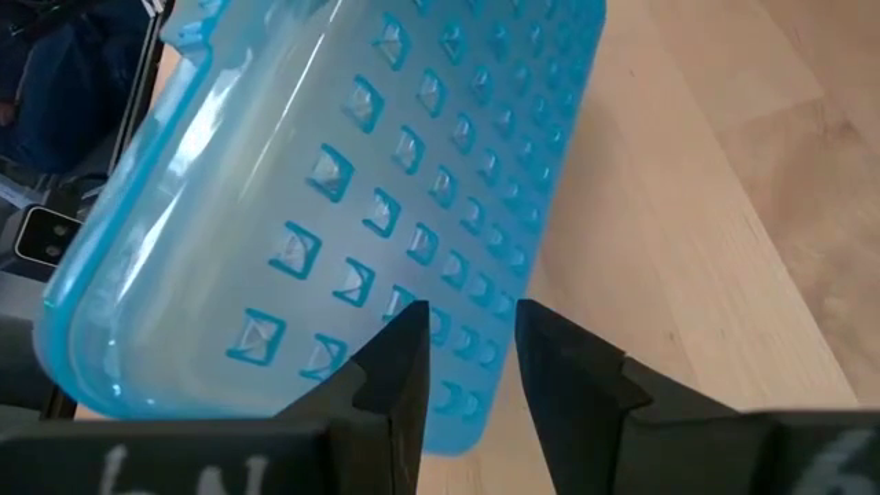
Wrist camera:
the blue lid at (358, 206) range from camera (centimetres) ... 11.1
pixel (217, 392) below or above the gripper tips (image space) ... below
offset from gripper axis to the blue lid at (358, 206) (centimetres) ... left 3.1, up 2.7
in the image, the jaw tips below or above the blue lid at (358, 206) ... below
